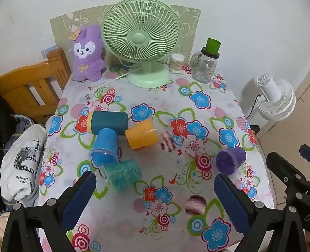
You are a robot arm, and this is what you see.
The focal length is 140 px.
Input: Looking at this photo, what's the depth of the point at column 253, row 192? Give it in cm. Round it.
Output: I'd estimate 32 centimeters.
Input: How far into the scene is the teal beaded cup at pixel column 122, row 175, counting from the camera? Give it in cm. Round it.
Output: The depth is 28 centimeters.
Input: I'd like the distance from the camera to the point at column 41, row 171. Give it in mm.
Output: 305 millimeters or so.
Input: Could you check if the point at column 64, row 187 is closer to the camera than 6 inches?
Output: no
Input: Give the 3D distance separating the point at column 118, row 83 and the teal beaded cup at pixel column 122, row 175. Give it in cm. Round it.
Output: I'd say 37 centimeters.
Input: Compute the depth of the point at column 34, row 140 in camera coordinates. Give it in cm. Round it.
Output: 47 centimeters from the camera.
